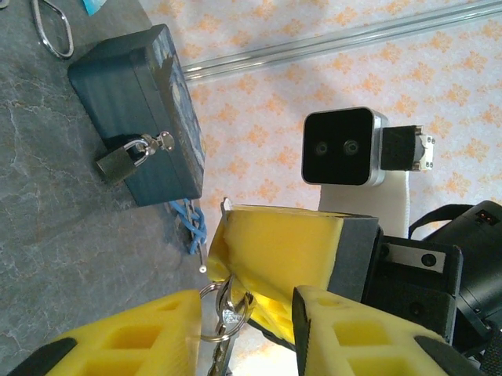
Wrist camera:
Taking the point where the gripper's fingers meet when closed as the origin, give the x, y, z location of the padlock in cm along the camera axes, x right, y down, z forward.
Answer:
(-12.1, -6.0, 20.0)
